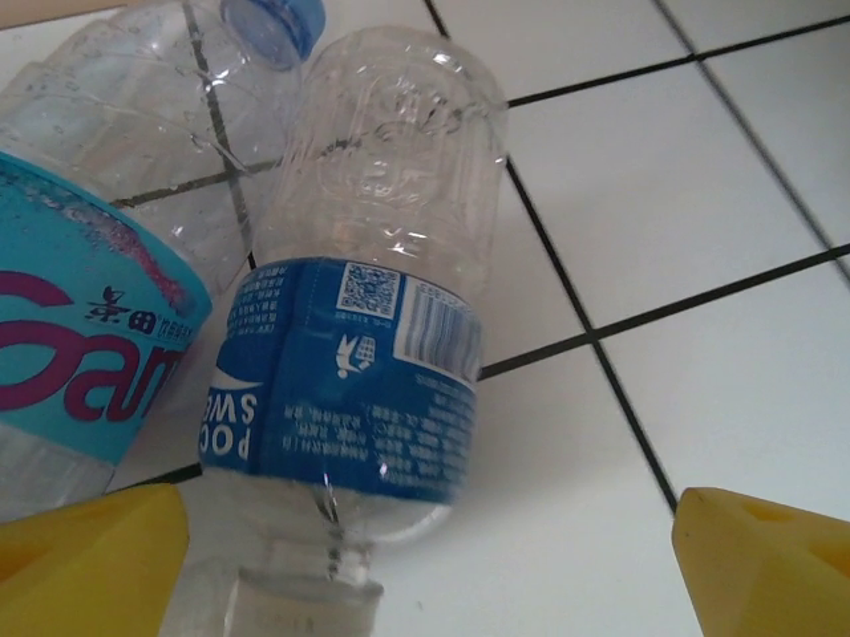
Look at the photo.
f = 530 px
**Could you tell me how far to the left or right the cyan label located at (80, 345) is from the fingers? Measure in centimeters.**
left by 7.1

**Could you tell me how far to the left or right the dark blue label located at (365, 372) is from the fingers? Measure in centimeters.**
left by 1.3

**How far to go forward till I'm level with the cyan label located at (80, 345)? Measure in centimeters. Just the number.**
2.3

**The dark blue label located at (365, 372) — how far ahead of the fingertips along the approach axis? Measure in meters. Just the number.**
0.019

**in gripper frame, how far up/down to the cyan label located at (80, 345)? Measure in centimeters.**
up by 2.1

